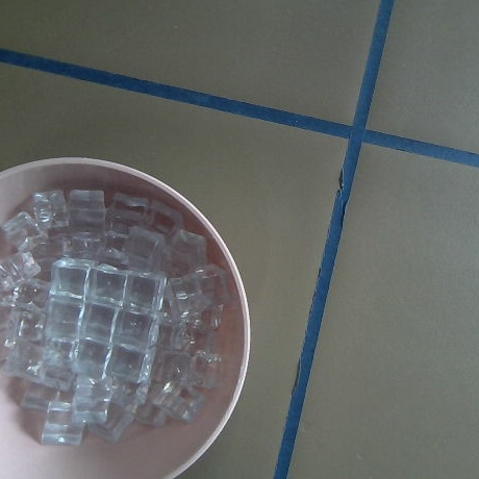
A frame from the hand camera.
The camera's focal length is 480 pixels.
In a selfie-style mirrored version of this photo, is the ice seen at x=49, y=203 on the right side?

yes

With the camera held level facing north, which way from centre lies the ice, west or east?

west

